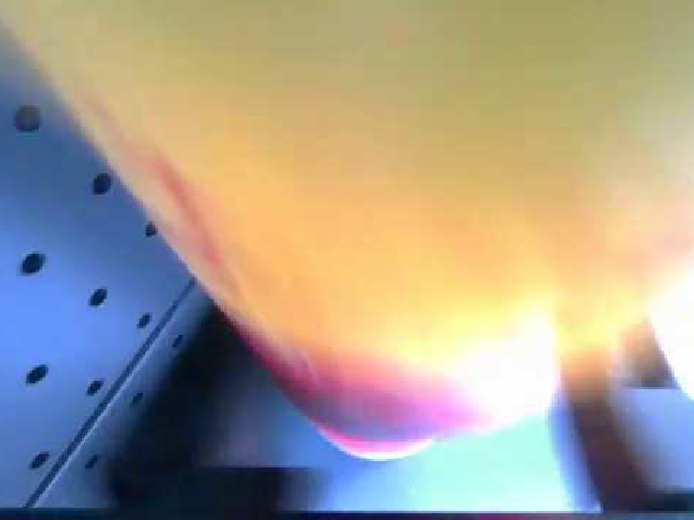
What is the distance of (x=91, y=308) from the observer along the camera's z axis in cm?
13.8

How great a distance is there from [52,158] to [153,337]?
8.1 centimetres

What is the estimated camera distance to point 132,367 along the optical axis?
0.547ft

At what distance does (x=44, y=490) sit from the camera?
0.508ft

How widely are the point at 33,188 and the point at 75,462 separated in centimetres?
10.4

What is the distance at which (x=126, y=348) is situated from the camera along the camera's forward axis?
0.160 m

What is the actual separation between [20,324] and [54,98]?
0.057 meters

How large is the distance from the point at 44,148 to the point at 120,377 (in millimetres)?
88

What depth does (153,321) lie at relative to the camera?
16.6 cm

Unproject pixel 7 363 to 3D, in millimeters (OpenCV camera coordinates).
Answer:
(-86, 26, 121)

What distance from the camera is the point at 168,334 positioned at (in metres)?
0.175

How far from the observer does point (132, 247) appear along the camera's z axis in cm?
14.2

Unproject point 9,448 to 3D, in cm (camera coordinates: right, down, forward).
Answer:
(-9.6, 5.4, 13.5)

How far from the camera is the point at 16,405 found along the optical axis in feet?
0.426

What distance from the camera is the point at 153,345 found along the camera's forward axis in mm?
170

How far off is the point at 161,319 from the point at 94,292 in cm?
3.5

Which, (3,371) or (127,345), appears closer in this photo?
(3,371)

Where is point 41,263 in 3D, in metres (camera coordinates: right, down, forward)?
(-0.075, 0.001, 0.117)

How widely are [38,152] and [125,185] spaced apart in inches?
1.01
